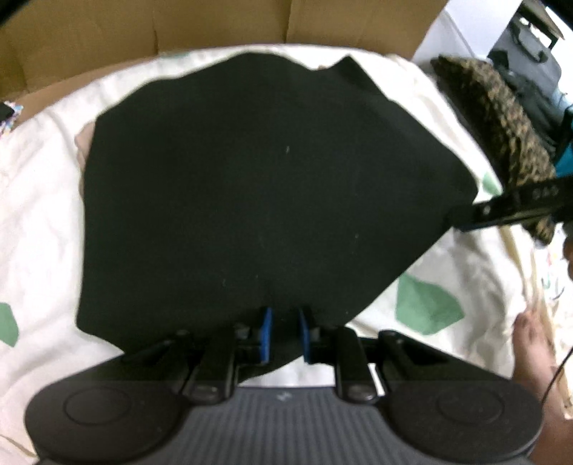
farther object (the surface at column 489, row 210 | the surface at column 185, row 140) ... The surface at column 185, row 140.
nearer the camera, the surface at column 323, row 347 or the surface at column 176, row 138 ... The surface at column 323, row 347.
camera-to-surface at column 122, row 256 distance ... 172 millimeters.
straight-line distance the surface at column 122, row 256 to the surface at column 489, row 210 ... 297 millimeters.
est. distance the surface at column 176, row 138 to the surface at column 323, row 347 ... 211 millimeters.
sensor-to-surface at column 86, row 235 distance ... 173 millimeters.
